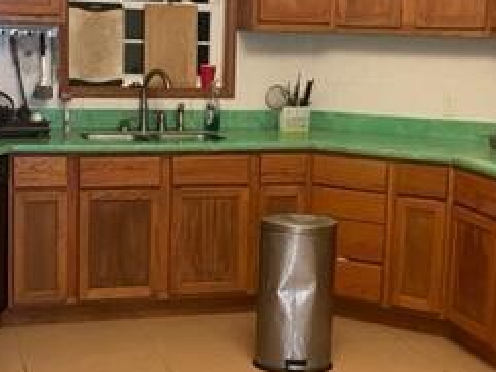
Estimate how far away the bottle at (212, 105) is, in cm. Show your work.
Opposite edges: (215, 81), (211, 134)
Physical span ≈ 29.0 cm
Span in pixels = sqrt((215 - 211)^2 + (134 - 81)^2) = 53 px
Focal length ≈ 980 px
Distance from the camera = focal length * physical span / span in pixels = 980 * 29.0 / 53 = 536.2 cm
